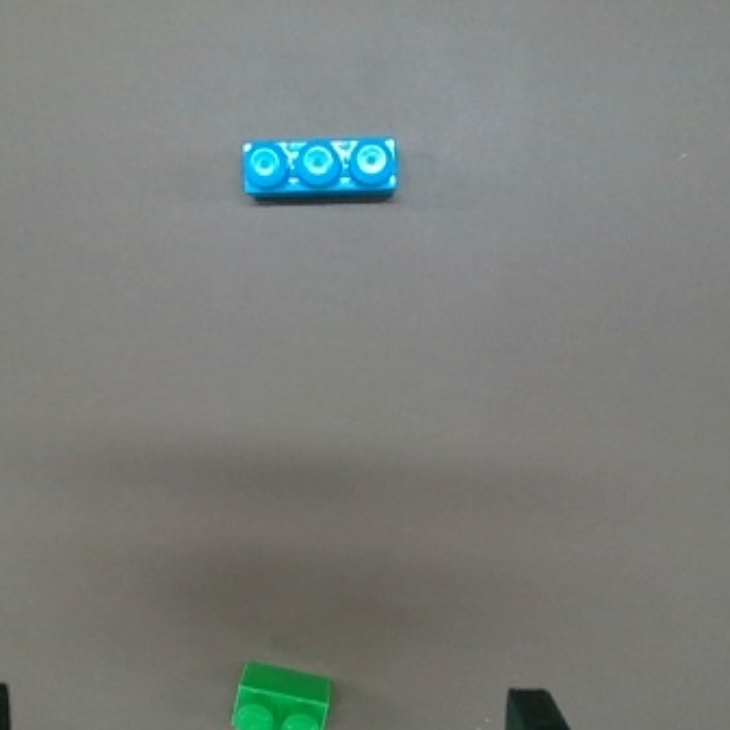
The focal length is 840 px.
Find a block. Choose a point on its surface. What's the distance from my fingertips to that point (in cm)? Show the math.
Where the fingertips would meet: pixel (261, 705), depth ≈ 16.4 cm
Block: pixel (280, 702), depth ≈ 56.6 cm
Forward = object depth - fingertip depth = 56.6 - 16.4 = 40.2 cm
Right of the fingertips ≈ -1.3 cm
Down from the fingertips ≈ 15.0 cm
Straight-line distance = √(forward² + right² + down²) = √(40.2² + (-1.3)² + 15.0²) = 42.9 cm
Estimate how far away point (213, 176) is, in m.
0.555
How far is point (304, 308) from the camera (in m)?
0.565
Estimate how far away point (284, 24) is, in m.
0.538
